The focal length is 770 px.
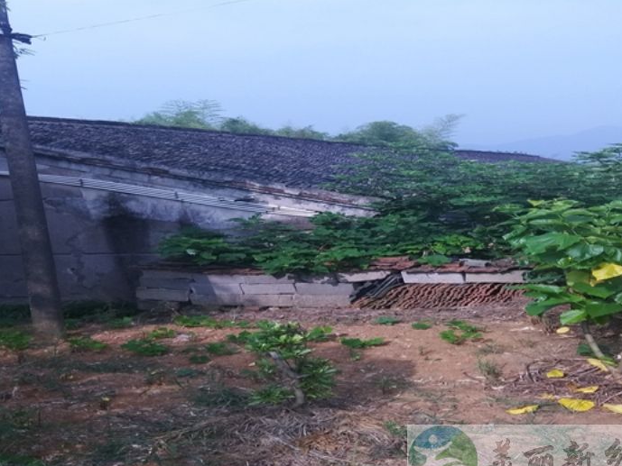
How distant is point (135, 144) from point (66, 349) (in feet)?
17.1

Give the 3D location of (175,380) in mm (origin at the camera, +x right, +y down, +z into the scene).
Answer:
(-929, 1016, 5315)

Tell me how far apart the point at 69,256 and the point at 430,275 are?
4.41 metres

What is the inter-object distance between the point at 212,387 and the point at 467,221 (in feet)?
15.0

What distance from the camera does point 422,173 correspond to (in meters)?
9.12

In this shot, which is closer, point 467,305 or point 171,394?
point 171,394

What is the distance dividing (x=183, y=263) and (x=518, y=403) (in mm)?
4842

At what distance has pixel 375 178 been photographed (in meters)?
9.84

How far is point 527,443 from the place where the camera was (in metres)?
3.78

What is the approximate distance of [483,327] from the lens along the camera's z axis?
261 inches

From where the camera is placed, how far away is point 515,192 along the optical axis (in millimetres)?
8619

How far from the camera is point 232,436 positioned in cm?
409

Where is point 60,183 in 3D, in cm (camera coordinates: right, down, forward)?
(-300, -60, 928)

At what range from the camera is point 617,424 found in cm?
407

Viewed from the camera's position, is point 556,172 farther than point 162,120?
No

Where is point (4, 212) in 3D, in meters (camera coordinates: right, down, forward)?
(-3.76, -0.26, 9.49)

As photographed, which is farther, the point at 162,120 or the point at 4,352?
the point at 162,120

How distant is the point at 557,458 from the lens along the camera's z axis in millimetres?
3594

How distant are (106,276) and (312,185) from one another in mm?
2801

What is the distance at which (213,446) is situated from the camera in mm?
3980

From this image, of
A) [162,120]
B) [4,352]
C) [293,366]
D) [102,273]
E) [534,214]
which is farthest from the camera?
[162,120]

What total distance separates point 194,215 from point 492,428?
19.3 ft

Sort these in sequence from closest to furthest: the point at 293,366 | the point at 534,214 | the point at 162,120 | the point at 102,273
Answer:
the point at 293,366 → the point at 534,214 → the point at 102,273 → the point at 162,120
